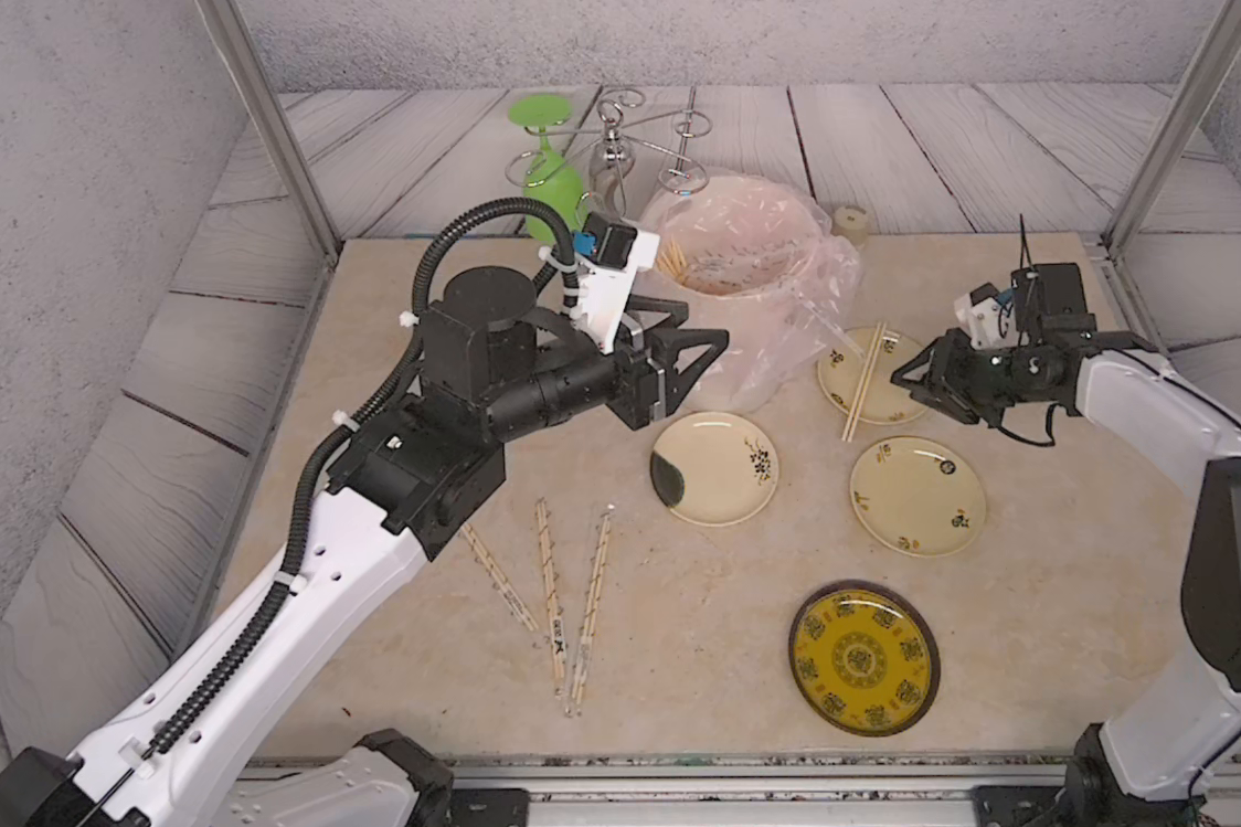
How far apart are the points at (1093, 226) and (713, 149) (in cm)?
59.5
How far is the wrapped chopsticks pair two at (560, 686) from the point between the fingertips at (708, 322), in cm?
42.9
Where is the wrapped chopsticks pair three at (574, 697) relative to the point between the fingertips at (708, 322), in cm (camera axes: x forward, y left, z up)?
16.6, 12.6, -37.4
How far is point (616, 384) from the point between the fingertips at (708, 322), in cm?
10.3
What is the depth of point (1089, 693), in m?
0.831
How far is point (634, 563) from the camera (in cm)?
91.9
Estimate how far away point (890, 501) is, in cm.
96.0
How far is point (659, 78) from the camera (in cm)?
107.5
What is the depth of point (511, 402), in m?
0.552
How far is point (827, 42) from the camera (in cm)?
103.6
